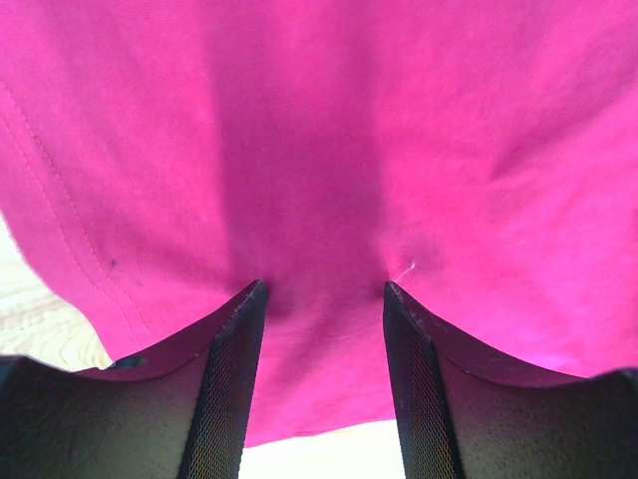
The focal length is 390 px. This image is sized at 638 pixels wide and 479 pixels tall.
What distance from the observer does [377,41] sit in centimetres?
11.7

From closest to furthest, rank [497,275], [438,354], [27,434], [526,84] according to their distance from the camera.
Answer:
[27,434] → [438,354] → [526,84] → [497,275]

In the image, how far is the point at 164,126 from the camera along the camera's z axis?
126mm

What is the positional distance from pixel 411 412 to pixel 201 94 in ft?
0.37

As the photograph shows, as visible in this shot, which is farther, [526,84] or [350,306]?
[350,306]

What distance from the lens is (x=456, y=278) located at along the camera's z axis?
0.495 feet

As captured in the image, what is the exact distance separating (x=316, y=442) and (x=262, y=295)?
93mm

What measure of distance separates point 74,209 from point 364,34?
0.11 meters

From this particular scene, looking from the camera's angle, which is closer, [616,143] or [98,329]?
[616,143]

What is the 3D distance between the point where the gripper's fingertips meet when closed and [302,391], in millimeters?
54

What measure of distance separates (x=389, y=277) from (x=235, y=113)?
81 mm

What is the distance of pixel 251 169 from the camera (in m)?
0.13

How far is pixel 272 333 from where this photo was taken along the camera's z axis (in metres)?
0.16

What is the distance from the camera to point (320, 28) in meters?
0.11

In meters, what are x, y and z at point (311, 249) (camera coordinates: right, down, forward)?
(-0.005, 0.003, 0.145)

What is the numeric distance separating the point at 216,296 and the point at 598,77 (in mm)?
151

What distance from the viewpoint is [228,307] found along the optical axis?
11.6 centimetres

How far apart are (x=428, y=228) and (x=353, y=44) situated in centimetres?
6.7

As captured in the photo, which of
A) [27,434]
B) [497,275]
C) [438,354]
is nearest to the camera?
[27,434]

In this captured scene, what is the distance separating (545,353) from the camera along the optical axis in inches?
6.63

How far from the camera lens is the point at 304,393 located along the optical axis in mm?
175

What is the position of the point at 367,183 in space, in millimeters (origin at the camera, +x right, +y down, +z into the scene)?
(14, -21, 136)

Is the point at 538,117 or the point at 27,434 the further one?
the point at 538,117

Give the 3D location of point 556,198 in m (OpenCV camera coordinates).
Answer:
(0.082, -0.016, 0.137)

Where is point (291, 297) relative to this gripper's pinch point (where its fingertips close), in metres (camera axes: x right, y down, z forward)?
(-0.012, 0.001, 0.005)

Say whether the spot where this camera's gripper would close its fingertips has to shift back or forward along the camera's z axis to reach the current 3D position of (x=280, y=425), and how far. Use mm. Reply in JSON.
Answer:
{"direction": "forward", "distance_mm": 36}

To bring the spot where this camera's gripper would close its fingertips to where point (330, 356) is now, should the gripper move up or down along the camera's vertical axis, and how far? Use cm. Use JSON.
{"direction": "down", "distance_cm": 2.8}
